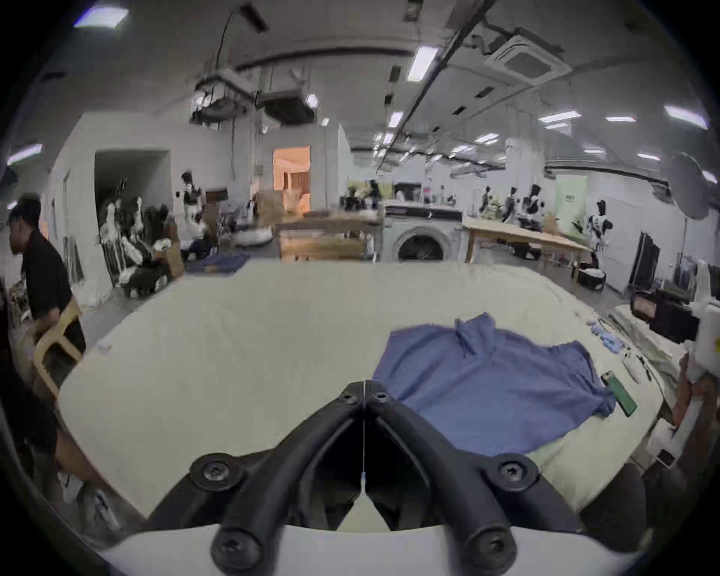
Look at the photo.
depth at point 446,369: 15.4 in
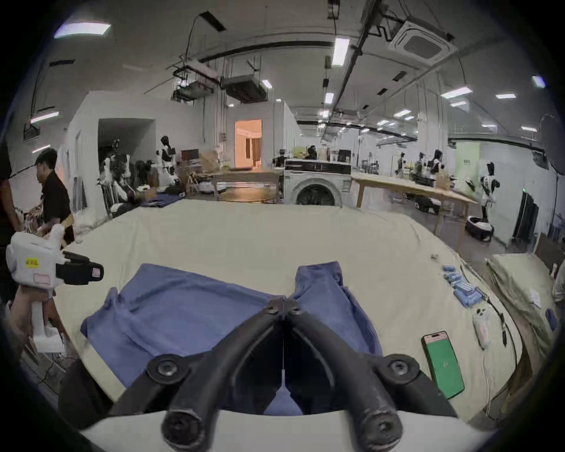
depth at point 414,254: 19.5 in
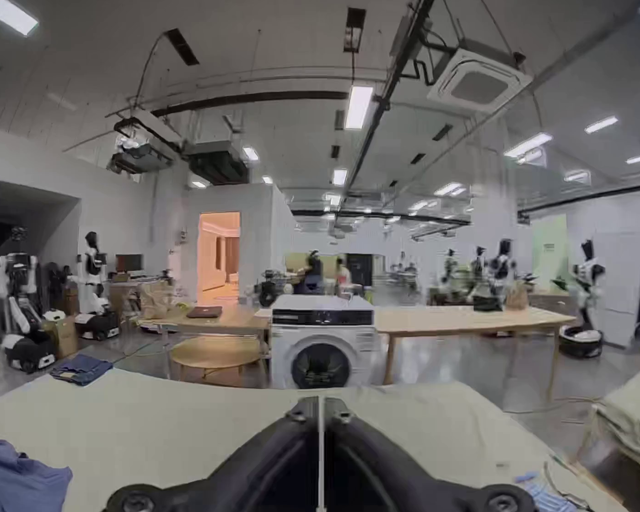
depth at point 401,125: 263.9 in
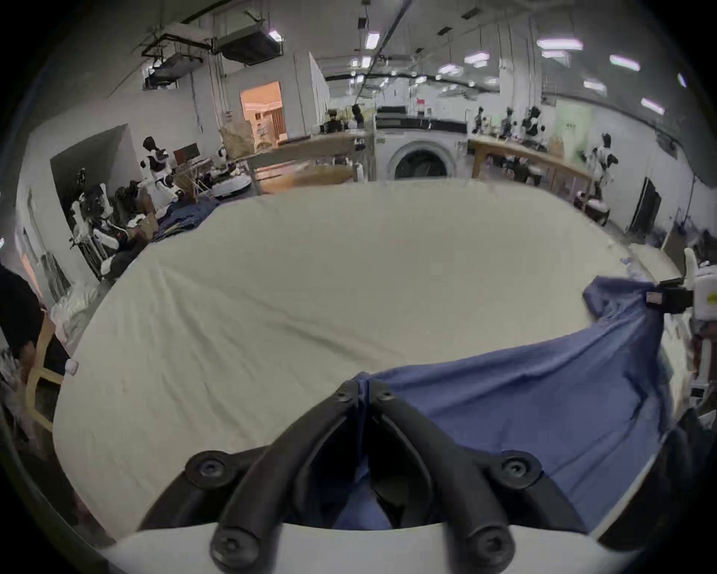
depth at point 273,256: 16.4 in
